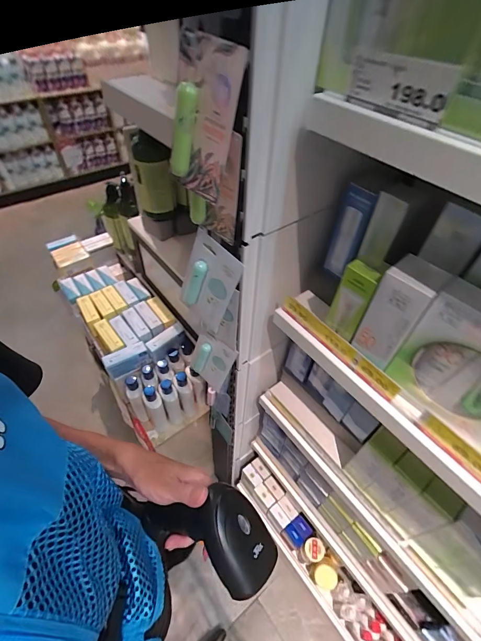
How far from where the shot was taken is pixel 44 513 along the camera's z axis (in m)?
0.248

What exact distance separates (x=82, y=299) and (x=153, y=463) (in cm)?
66.6

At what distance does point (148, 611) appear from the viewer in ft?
1.208

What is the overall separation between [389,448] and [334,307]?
0.872 ft

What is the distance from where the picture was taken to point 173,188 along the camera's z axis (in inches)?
27.26

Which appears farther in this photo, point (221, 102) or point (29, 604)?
point (221, 102)

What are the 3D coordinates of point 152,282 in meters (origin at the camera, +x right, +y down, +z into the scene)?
(-0.259, -0.112, 0.937)

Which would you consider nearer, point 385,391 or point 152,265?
point 385,391

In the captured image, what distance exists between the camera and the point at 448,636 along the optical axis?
626mm

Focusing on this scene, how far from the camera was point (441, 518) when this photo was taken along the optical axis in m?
0.483

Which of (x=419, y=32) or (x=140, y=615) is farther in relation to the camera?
(x=140, y=615)

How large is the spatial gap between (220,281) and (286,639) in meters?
1.265

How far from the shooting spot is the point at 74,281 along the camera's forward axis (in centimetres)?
93.3

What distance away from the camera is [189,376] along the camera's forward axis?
0.814 m

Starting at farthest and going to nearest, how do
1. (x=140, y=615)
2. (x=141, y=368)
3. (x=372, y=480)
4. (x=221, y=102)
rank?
(x=141, y=368) > (x=372, y=480) > (x=140, y=615) > (x=221, y=102)

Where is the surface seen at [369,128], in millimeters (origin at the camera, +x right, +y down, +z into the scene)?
(112, -167, 276)

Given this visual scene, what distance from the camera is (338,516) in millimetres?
769

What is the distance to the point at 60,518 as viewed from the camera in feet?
0.843

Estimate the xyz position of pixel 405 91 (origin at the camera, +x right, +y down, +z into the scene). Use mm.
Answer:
(133, -185, 257)

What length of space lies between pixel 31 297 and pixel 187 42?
2.069 metres

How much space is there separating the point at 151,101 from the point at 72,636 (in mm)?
579

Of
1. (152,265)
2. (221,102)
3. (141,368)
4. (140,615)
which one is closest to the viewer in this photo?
(221,102)

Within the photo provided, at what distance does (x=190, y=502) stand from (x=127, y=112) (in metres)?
0.540
